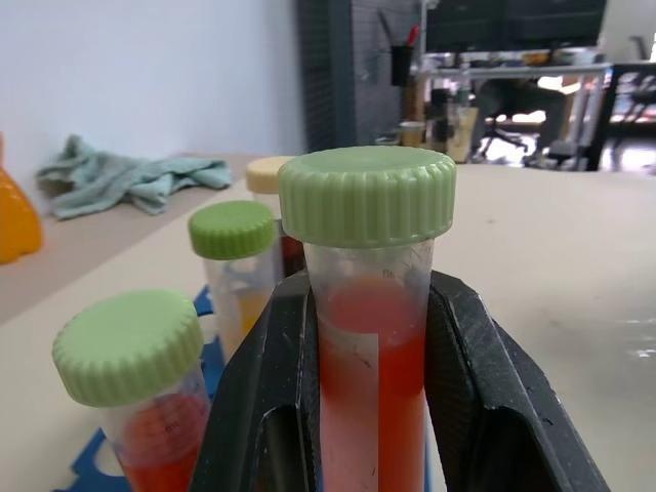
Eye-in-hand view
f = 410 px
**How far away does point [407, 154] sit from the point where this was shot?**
3.0 inches.

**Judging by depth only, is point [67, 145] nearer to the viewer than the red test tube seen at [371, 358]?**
No.

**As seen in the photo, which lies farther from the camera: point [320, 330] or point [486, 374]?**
Point [320, 330].

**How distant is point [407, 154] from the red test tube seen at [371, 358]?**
1.5 inches.

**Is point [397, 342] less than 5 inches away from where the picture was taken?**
Yes.

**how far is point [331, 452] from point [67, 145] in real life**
22.6 inches.

